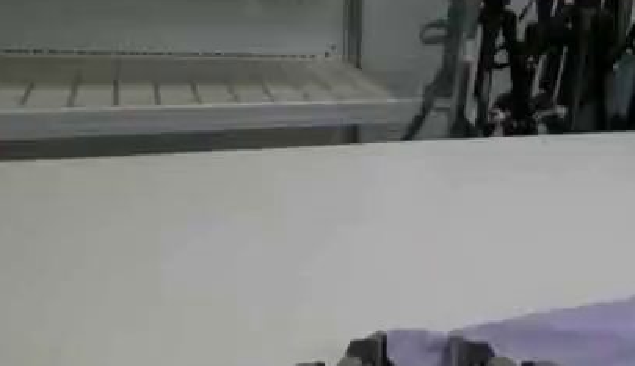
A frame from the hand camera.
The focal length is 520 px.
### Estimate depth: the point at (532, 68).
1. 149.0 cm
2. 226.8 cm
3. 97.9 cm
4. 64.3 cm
3

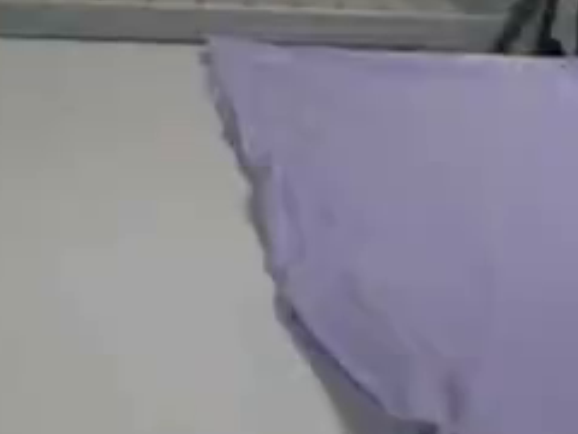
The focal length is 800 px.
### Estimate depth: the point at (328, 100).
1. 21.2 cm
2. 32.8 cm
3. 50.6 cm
3

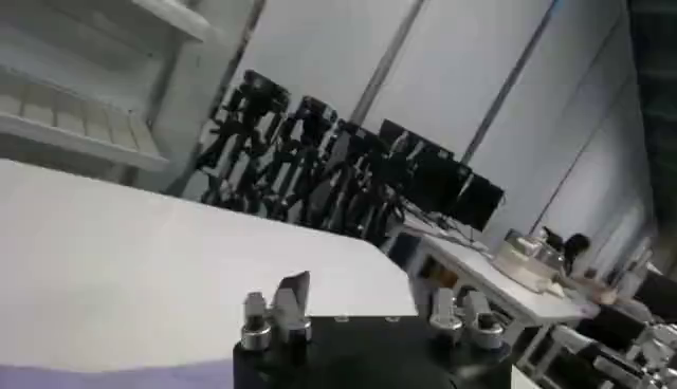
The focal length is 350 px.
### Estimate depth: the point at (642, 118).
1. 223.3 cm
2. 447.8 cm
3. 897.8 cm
2

